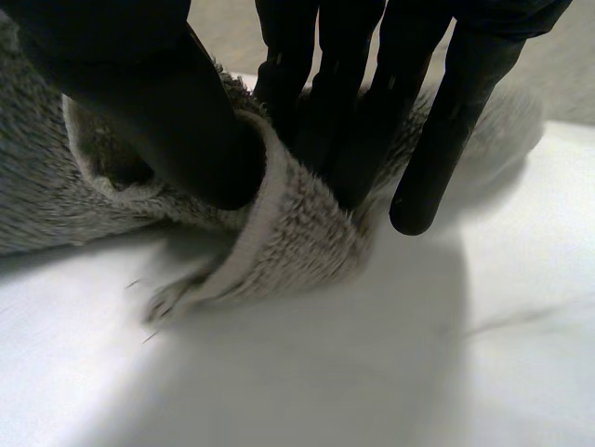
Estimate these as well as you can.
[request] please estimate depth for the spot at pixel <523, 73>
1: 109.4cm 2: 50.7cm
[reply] 2
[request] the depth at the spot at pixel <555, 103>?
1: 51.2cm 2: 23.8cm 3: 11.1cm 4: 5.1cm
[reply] 1
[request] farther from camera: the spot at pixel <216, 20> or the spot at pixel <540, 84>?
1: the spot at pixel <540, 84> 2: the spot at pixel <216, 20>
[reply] 2
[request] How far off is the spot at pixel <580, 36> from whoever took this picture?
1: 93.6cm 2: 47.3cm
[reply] 2
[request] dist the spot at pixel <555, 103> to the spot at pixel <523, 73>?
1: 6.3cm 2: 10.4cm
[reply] 1
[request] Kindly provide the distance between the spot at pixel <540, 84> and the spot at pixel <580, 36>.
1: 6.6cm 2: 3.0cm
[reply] 1
